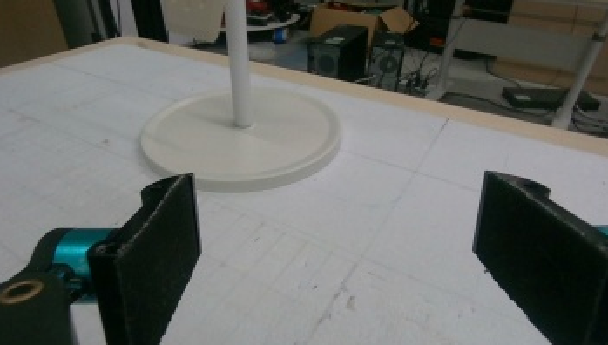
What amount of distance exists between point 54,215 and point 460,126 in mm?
411

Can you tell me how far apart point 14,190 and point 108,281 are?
339 millimetres

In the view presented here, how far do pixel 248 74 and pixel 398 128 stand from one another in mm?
176

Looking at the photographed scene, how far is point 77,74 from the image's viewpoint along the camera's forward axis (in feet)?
1.83

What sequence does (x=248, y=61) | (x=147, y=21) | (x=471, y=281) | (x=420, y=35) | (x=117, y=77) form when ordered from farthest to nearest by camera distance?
1. (x=420, y=35)
2. (x=147, y=21)
3. (x=117, y=77)
4. (x=248, y=61)
5. (x=471, y=281)

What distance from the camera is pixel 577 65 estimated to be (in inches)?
67.67

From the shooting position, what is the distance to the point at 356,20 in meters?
2.63

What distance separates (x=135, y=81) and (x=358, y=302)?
0.46m

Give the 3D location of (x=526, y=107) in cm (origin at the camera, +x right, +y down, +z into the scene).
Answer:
(117.4, -34.4, 201.2)

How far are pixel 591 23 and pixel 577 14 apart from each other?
0.241 ft

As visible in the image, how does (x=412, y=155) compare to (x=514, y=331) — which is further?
(x=412, y=155)

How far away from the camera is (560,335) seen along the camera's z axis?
72mm

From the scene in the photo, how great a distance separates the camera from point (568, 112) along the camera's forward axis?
5.726ft

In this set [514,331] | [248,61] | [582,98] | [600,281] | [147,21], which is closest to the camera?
[600,281]

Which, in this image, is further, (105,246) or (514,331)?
(514,331)

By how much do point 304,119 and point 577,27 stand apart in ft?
6.67

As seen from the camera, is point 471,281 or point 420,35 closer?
point 471,281

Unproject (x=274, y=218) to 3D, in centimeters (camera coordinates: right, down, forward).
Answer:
(-2.3, 3.6, 29.8)

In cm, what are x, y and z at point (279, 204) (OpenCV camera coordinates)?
(-2.0, 2.7, 31.2)

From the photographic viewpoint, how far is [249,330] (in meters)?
0.22

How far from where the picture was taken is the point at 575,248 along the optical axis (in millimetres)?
68

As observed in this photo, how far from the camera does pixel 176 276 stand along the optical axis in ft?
0.28

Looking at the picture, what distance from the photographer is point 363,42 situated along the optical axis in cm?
191.5
